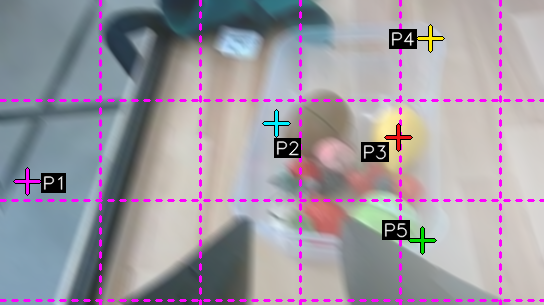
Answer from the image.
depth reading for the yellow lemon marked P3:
29 cm
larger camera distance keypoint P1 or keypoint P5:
keypoint P1
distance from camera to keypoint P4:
33 cm
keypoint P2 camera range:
38 cm
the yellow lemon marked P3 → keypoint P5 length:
8 cm
